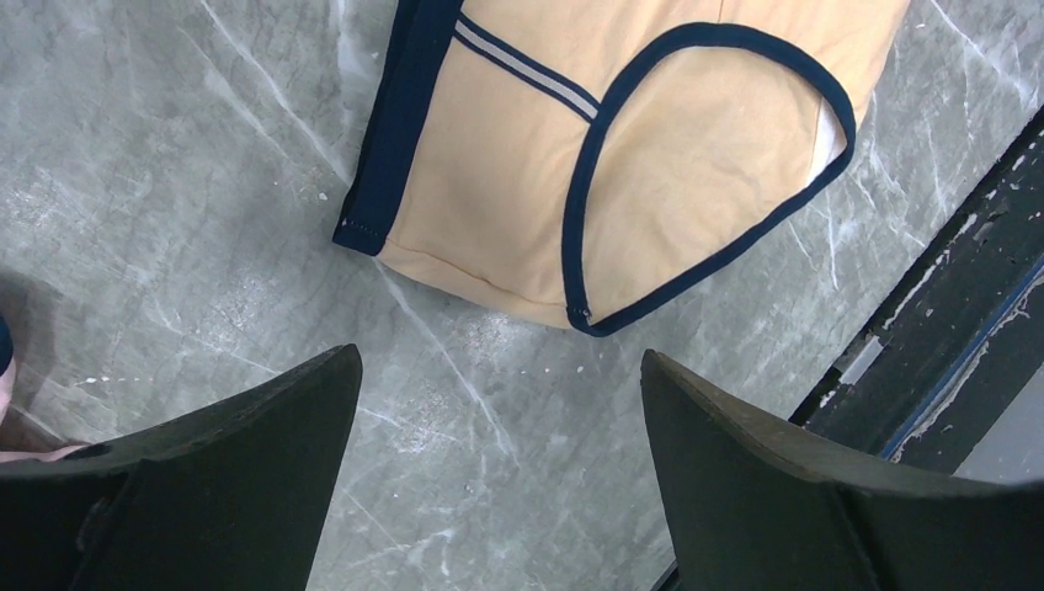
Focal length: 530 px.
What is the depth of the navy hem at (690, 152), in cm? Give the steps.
True size ≈ 13.4 cm
Opposite edges: (561, 253), (812, 58)
Apparent size = sqrt((812 - 561)^2 + (253 - 58)^2) = 318 px
Distance = focal length * true size / apparent size = 530 * 13.4 / 318 = 22.3 cm
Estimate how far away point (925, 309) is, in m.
0.283
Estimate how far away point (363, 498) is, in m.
0.221
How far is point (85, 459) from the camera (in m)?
0.071
